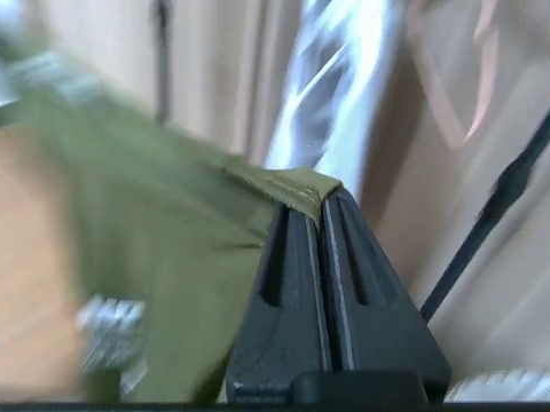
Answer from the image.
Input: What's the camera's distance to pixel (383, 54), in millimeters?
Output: Close to 448mm.
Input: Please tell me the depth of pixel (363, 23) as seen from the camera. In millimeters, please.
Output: I'd estimate 428mm.
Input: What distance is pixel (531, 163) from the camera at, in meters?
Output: It's 0.428m away.
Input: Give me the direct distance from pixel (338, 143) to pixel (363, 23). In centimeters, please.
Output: The distance is about 14.6cm.
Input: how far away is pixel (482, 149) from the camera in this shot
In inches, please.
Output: Roughly 25.0in.
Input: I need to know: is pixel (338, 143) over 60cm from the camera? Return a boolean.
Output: false
